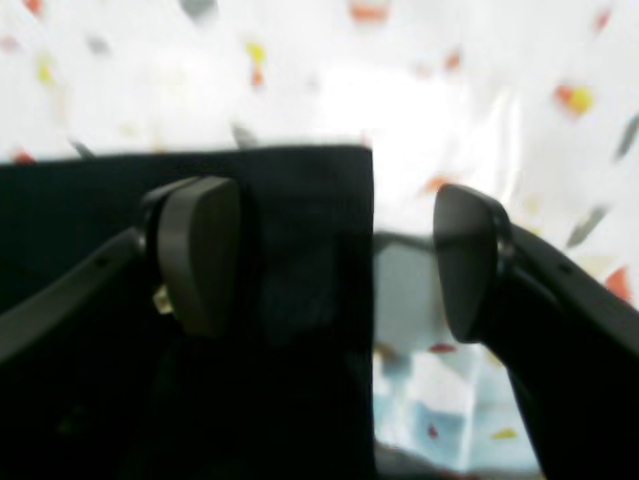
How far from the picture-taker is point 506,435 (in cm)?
11.8

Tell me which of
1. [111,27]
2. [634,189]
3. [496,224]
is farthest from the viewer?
[111,27]

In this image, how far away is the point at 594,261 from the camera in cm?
11.0

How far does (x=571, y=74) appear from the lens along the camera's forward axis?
10.7 cm

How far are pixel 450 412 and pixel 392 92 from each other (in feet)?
0.352

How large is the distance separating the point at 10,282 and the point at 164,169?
2.49 inches

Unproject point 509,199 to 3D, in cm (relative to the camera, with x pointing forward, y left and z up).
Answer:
(11.3, -6.0, 1.3)

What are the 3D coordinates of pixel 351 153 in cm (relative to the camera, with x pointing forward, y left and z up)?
(11.9, -1.1, 2.8)

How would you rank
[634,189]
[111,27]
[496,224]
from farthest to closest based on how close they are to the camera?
[111,27] > [634,189] > [496,224]

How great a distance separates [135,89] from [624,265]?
0.171m

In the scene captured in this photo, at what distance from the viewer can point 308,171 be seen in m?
0.110

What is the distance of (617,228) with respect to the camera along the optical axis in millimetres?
108

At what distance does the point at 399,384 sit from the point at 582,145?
9.5 centimetres

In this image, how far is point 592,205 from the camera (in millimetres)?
109

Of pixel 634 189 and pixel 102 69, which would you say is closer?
pixel 634 189

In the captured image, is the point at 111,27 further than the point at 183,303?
Yes

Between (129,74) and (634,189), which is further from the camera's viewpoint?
(129,74)

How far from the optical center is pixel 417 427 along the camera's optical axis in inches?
4.85

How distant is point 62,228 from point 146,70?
6.1cm

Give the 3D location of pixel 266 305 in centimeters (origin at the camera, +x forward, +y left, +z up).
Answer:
(10.8, 1.5, -1.9)

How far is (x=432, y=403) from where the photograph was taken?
122mm

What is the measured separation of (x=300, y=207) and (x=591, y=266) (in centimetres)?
9.2

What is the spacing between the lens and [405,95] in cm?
11.5
